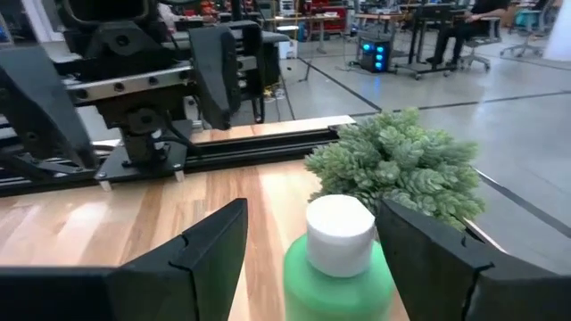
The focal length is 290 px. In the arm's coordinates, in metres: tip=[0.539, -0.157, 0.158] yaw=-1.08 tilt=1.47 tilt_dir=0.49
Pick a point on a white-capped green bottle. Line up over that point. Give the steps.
White-capped green bottle: pixel (340, 254)
Going straight down, the gripper lands at: (314, 222)
Offset right in the image ~ 0.009 m
Offset up in the image ~ -0.008 m
Image right, in the arm's axes = (cos(yaw), sin(yaw)) = (cos(-1.08), sin(-1.08)) = (0.471, -0.882)
Image up, in the arm's axes = (-sin(yaw), cos(yaw)) = (0.882, 0.471)
Move = offset right * image right + offset up * image up = 0.009 * (0.471, -0.882) + (-0.008) * (0.882, 0.471) = (-0.003, -0.012) m
New position = tip + move = (0.539, -0.157) + (-0.003, -0.012) = (0.536, -0.169) m
Distance to move = sqrt((-0.003)**2 + (-0.012)**2) = 0.012 m
Lined up before moving (within 0.02 m)? 0.012 < 0.02, so yes
